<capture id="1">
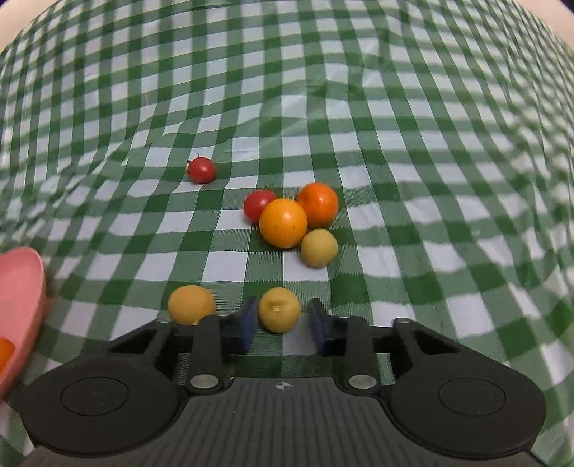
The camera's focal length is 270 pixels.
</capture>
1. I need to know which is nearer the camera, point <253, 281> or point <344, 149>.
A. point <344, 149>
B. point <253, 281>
B
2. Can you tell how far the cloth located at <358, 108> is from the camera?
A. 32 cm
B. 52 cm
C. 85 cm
A
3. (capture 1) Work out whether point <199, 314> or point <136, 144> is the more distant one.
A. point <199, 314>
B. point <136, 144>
B
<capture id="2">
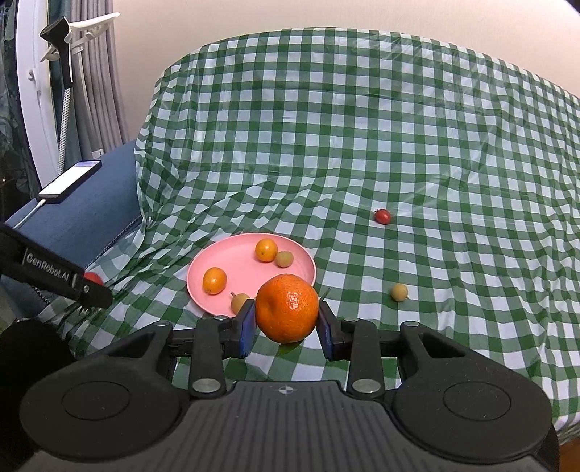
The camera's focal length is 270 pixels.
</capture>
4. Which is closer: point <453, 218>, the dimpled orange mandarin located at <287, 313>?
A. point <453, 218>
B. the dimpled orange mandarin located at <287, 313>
B
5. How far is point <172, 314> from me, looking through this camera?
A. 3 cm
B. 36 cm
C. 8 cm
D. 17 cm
B
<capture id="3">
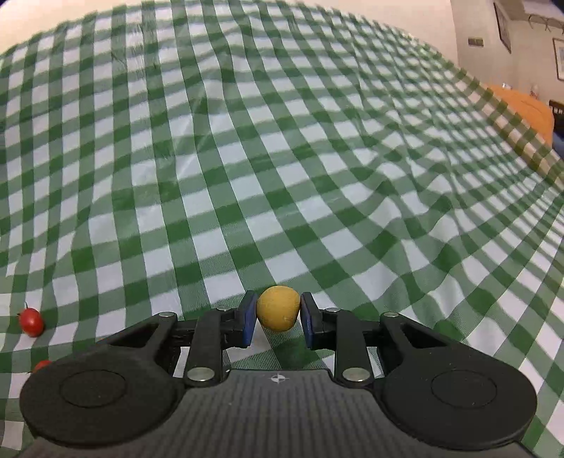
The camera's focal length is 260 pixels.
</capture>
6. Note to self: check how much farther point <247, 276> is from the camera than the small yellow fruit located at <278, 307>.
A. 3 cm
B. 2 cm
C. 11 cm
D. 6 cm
C
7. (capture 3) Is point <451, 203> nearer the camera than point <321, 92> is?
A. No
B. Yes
B
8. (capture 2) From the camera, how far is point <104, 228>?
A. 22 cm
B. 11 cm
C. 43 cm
C
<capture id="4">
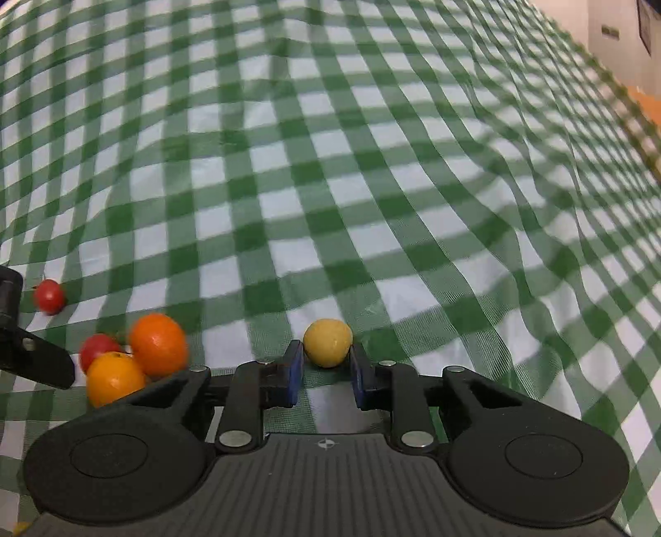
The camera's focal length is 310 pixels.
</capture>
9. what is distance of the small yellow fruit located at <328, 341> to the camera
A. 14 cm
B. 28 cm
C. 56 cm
A
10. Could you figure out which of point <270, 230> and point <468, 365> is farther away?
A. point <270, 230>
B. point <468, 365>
A
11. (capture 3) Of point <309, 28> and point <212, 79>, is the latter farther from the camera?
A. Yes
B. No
B
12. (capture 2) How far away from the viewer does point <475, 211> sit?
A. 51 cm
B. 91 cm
A
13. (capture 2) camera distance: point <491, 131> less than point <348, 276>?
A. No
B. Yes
A
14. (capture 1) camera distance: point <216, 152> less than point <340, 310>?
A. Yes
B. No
B
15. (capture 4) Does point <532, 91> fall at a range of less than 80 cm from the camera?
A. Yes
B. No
A
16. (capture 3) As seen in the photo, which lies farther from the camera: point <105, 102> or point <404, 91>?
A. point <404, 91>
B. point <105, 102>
A
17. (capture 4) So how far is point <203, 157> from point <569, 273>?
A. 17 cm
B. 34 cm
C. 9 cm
B
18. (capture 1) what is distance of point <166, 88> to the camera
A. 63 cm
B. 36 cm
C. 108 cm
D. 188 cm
B
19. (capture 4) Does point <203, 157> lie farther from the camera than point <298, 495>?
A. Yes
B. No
A
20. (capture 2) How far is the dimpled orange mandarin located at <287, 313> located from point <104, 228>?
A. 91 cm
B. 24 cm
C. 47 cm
C
